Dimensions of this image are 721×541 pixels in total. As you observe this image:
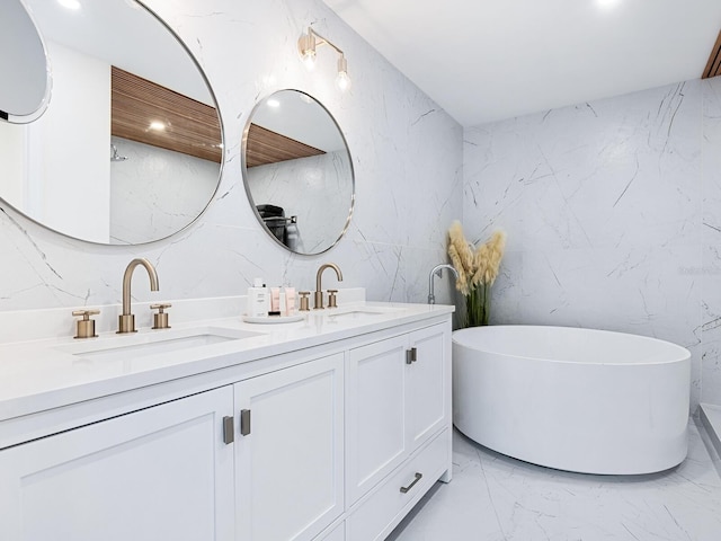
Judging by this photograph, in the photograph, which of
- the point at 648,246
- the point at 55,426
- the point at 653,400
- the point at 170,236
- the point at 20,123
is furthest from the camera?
the point at 648,246

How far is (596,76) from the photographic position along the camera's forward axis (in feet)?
9.25

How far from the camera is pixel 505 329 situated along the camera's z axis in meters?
3.25

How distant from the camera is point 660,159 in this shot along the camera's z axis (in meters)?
2.99

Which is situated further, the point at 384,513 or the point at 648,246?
the point at 648,246

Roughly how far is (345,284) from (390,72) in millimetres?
1414

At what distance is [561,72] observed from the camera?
277 centimetres

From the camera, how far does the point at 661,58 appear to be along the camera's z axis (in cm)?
259

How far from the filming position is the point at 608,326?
3.15m

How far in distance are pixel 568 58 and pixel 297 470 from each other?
2797 millimetres

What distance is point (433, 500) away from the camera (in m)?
1.89

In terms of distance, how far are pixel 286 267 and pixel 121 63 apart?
0.92 m

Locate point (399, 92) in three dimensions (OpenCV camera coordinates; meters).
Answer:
(0.25, -1.16, 2.69)

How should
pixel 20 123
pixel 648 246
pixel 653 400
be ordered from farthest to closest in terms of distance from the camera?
pixel 648 246
pixel 653 400
pixel 20 123

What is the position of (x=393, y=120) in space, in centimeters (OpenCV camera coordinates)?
(21, -95, 261)

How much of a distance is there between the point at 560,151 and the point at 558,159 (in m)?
0.06

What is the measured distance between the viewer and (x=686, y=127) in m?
2.92

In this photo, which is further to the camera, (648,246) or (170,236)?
(648,246)

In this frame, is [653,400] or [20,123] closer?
[20,123]

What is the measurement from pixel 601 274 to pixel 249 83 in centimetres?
288

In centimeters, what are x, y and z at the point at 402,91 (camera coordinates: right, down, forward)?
(28, -119, 273)

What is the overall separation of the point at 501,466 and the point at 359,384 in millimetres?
1367

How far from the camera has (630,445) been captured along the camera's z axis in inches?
79.9
